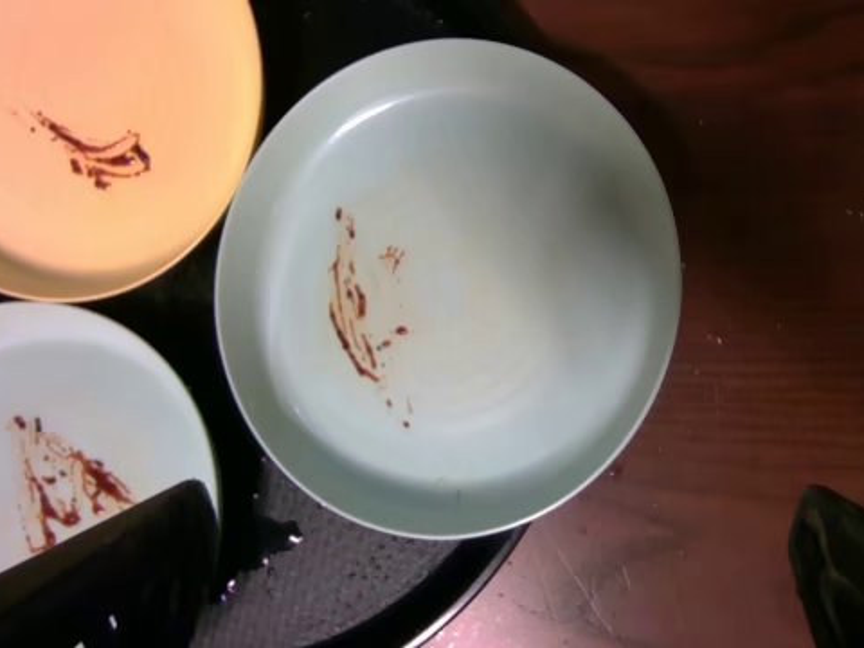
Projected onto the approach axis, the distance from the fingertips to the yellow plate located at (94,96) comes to 19.2 cm.
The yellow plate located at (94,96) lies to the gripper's left.
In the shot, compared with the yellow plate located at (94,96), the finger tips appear lower.
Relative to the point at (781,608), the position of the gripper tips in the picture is higher.
